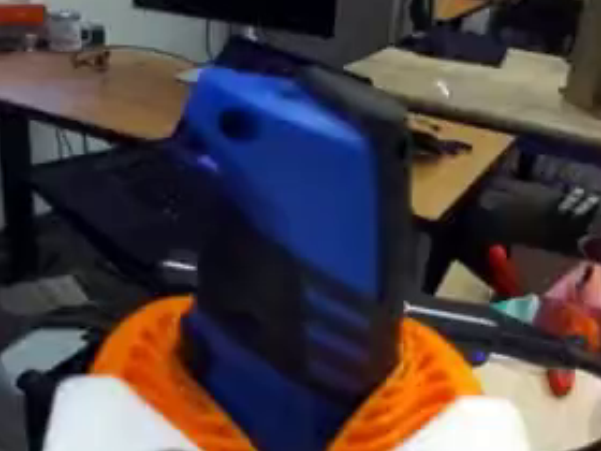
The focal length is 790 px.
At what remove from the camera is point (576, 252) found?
250.4cm

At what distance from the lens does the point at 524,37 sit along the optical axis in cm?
375.0

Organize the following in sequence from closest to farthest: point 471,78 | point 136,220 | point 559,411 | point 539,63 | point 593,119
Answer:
point 559,411, point 136,220, point 593,119, point 471,78, point 539,63

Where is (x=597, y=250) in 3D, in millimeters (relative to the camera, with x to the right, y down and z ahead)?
(911, 77, 2441)

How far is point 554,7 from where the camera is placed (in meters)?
3.74

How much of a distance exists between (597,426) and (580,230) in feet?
6.15

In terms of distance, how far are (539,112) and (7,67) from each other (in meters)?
1.29

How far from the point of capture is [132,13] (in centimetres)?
246.6

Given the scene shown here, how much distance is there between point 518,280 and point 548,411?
35.0 centimetres

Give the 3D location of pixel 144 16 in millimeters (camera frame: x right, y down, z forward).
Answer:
(-496, -666, 2512)

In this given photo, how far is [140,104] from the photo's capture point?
1.65 metres

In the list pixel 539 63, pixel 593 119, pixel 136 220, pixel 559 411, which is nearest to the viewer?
pixel 559 411

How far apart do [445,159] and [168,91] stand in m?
0.63

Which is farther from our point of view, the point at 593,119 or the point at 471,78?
the point at 471,78

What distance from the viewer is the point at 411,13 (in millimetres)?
3164

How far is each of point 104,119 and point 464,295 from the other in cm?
84.0

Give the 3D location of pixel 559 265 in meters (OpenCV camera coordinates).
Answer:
(0.353, 0.055, 1.084)

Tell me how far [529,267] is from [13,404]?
0.83m

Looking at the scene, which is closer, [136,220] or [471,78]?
[136,220]

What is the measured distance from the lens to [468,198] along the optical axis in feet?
4.69

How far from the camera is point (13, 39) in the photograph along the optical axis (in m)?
1.95

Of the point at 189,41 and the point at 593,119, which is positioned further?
the point at 189,41

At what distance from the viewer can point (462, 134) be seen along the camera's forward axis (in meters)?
1.70
